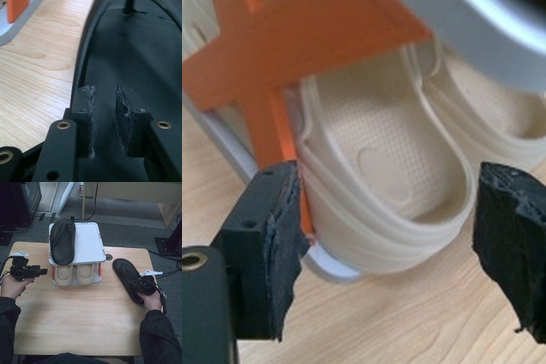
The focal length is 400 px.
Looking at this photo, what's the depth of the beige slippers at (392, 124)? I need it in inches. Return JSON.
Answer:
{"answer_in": 9.6}
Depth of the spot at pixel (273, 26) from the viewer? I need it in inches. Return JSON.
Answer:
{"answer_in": 6.0}
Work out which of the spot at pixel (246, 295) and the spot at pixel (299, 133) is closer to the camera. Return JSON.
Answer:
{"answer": "spot at pixel (246, 295)"}
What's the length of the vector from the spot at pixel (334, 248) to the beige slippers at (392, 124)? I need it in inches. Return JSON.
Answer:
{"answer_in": 3.3}
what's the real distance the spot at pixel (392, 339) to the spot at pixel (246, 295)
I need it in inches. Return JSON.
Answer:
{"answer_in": 6.5}
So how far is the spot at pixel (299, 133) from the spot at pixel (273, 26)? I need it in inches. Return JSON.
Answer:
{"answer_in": 2.2}
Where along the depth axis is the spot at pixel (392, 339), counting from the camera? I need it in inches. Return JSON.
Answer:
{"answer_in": 8.7}
